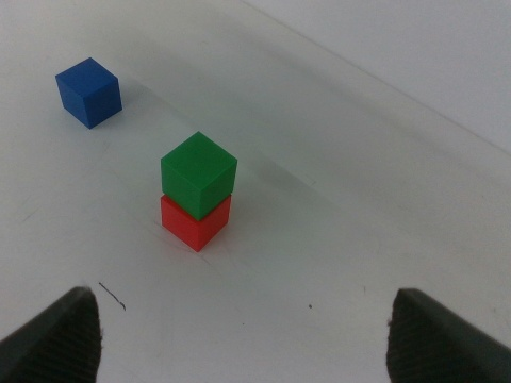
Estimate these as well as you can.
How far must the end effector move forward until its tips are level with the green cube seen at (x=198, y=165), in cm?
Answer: 30.7
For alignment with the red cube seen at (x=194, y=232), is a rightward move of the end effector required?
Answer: nope
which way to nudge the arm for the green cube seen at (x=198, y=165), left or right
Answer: left
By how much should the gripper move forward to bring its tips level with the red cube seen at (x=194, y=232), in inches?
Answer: 12.9
